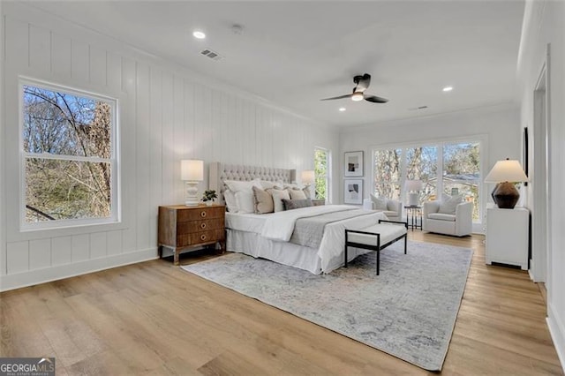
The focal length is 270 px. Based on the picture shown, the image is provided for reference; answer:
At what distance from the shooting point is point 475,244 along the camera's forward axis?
4.86m

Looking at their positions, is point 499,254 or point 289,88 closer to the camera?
point 499,254

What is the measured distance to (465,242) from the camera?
509cm

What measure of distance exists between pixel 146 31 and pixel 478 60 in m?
4.40

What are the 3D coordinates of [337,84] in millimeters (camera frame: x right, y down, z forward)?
(961, -1806, 4680)

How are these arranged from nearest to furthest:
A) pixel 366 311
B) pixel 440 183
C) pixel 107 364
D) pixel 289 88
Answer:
pixel 107 364 < pixel 366 311 < pixel 289 88 < pixel 440 183

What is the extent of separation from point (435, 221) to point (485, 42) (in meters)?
3.64

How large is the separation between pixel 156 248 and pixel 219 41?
2.95m

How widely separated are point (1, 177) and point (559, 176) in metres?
4.70

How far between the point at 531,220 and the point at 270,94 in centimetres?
440

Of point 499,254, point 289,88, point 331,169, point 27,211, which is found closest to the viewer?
point 27,211

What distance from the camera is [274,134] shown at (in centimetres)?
601

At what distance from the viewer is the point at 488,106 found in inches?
230

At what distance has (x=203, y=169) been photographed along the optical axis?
4.50 metres

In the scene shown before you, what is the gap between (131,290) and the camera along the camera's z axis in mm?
2729

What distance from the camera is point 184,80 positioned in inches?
167

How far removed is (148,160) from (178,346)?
2.76 m

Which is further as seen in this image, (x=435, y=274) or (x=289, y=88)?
(x=289, y=88)

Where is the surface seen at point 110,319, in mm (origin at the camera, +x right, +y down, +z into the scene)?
(-1379, 1053, 2158)

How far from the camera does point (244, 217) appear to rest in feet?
13.7

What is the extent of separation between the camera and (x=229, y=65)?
13.2ft

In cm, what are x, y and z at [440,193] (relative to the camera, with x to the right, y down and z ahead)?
(390, 14, 666)

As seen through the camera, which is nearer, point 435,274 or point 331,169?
point 435,274
